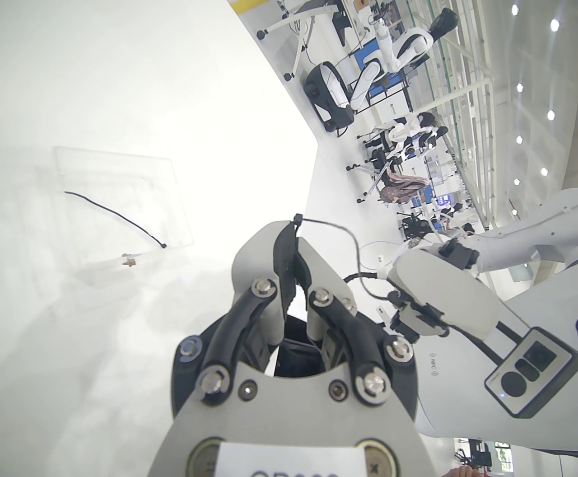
Question: Which object lies further away from the lens, pixel (65, 126) or pixel (486, 34)?
Answer: It's pixel (486, 34).

Question: Which object lies further away from the lens, pixel (70, 83) or pixel (525, 180)?
Answer: It's pixel (525, 180).

Question: Which object lies further away from the lens, the small tan scrap @ (128, 260) or pixel (422, 36)?
Answer: It's pixel (422, 36).

